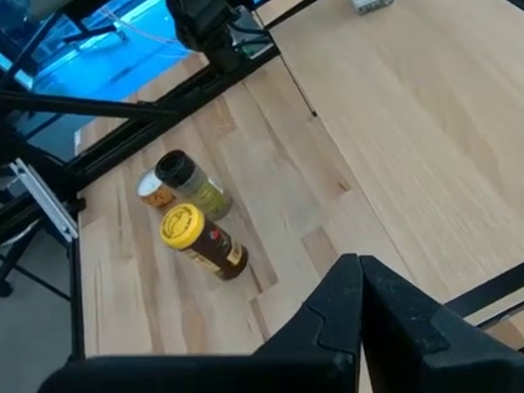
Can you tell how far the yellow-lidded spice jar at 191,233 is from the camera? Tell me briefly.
The yellow-lidded spice jar at 191,233 has a depth from the camera of 41.1 cm.
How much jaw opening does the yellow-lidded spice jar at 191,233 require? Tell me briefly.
The yellow-lidded spice jar at 191,233 measures 4.3 cm across.
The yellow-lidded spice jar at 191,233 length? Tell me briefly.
The maximum extent of the yellow-lidded spice jar at 191,233 is roughly 11.2 cm.
